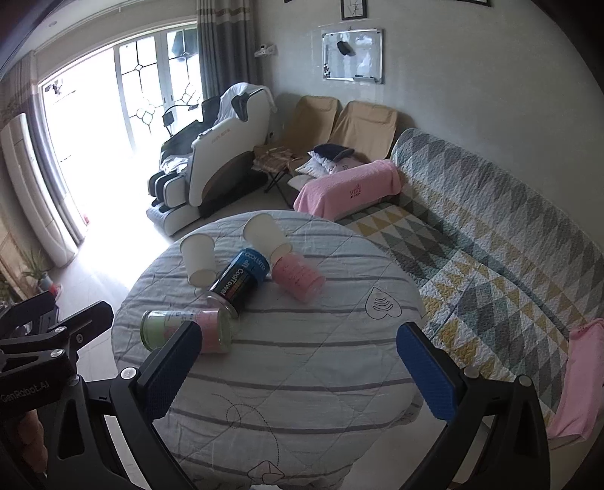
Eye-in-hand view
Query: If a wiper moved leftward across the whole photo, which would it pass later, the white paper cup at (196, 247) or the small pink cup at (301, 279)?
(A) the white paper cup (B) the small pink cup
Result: A
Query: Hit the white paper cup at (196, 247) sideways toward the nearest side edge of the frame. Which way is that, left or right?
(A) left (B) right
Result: A
